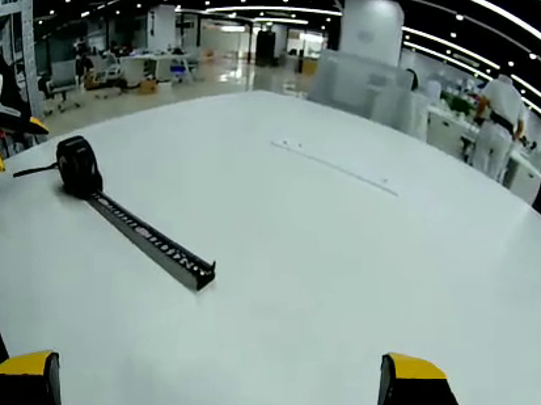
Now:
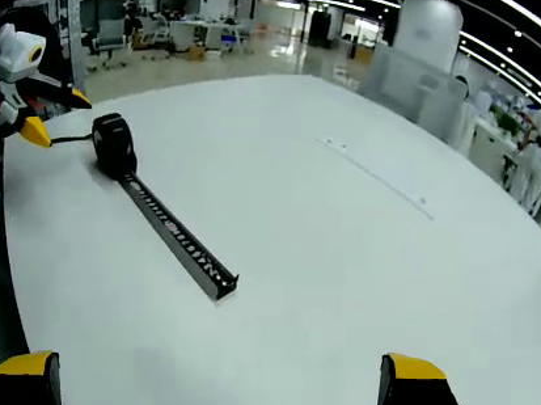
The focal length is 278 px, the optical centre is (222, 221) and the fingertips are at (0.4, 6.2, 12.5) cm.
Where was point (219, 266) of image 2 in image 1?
[195, 258]
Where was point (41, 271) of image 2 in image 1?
[17, 287]
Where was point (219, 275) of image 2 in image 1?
[196, 266]
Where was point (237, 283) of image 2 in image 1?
[215, 271]
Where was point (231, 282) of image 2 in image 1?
[208, 271]
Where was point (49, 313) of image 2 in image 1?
[28, 324]
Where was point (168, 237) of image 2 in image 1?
[140, 241]
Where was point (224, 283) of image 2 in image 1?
[202, 273]
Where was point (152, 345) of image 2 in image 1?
[138, 343]
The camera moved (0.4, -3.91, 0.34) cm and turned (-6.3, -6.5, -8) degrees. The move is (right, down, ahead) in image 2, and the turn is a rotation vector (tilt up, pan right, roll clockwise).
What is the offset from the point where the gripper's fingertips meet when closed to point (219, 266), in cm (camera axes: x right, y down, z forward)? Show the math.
In image 1: (195, 258)
Lens distortion: small
Without the rotation = (195, 258) rotated by (6.3, 6.5, 8) degrees = (224, 225)
Parallax in y = 225 - 266 = -41 px
Pixels from centre = 225 - 221 = 4 px
Depth = (focal length * move down - pixels from centre * move ahead) / parallax = (278 * (-3.91) - 4 * 0.34) / (-41) = (-1086.98 - 1.36) / (-41) = -1088.34 / (-41) = 26.5 cm
Right of the camera = (x - centre x) * depth / focal length = (219 - 222) * 26.5 / 278 = -0.3 cm
Down from the camera = (y - centre y) * depth / focal length = (266 - 221) * 26.5 / 278 = 4.3 cm
From the fingertips = (right, down, depth) - fingertips = (-0.3, 4.3, 26.5) - (0.4, 6.2, 12.5) = (-0.7, -1.9, 14.0) cm
Between the fingers? no
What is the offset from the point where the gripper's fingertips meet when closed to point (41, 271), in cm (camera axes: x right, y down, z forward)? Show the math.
In image 1: (17, 287)
Lens distortion: significant, but it mostly cancels in the depth
Without the rotation = (17, 287) rotated by (6.3, 6.5, 8) degrees = (60, 228)
Parallax in y = 228 - 271 = -43 px
Pixels from centre = 228 - 221 = 7 px
Depth = (focal length * move down - pixels from centre * move ahead) / parallax = (278 * (-3.91) - 7 * 0.34) / (-43) = (-1086.98 - 2.38) / (-43) = -1089.36 / (-43) = 25.3 cm
Right of the camera: about -19.7 cm
Down from the camera: about 5.5 cm
From the fingertips = (right, down, depth) - fingertips = (-19.7, 5.5, 25.3) - (0.4, 6.2, 12.5) = (-20.1, -0.7, 12.8) cm
Between the fingers? no
